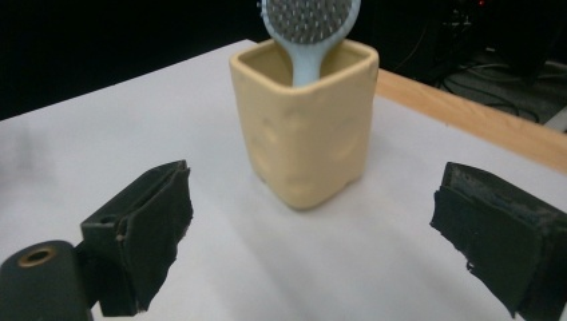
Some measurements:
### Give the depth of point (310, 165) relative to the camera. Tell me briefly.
Point (310, 165) sits about 201 millimeters away.

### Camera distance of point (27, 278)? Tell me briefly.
About 52 millimeters.

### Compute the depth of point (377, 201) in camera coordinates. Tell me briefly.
Estimated at 239 millimeters.

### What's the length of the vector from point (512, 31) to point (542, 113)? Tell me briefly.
485 millimeters

